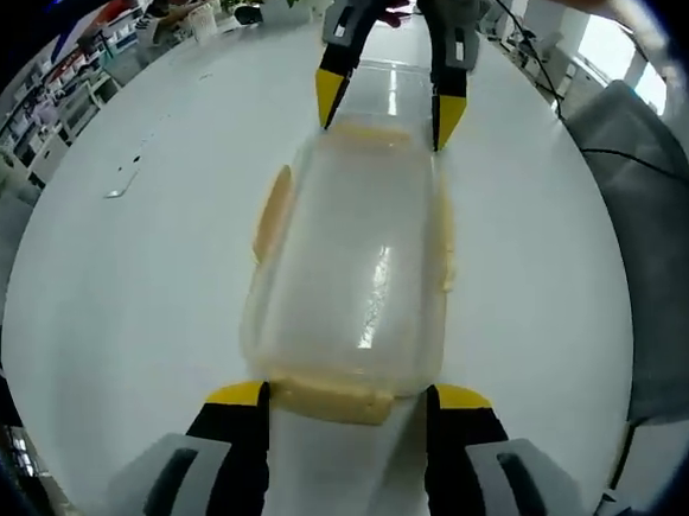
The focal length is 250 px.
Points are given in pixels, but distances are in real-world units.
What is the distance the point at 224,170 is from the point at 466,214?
0.637ft

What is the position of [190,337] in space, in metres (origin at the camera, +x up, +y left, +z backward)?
(-0.049, 0.098, -0.131)

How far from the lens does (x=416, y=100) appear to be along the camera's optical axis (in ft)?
0.732

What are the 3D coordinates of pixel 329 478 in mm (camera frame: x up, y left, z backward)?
(-120, 9, -97)

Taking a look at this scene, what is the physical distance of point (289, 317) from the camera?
0.136 meters

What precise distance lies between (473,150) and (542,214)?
0.084 meters

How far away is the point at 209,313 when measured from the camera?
13.8cm

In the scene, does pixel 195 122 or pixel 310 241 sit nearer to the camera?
pixel 310 241

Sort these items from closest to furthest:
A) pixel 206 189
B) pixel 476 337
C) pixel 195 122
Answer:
pixel 476 337 → pixel 206 189 → pixel 195 122

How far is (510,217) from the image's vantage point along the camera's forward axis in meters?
0.160

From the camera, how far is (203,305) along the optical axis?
0.459ft

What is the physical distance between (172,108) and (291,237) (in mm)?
327

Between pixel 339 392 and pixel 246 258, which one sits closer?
pixel 339 392

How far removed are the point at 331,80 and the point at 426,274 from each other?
149 millimetres

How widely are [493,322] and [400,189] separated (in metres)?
0.109

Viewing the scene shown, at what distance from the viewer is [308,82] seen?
0.245m

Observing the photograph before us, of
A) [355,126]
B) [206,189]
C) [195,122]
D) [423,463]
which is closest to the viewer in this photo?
[423,463]

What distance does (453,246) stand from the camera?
151 mm

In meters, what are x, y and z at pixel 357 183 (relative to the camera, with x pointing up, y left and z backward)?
(0.053, -0.009, -0.173)

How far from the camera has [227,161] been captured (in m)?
0.191

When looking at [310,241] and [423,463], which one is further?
[310,241]

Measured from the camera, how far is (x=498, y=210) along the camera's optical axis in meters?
0.163

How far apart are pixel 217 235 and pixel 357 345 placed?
4.69 inches
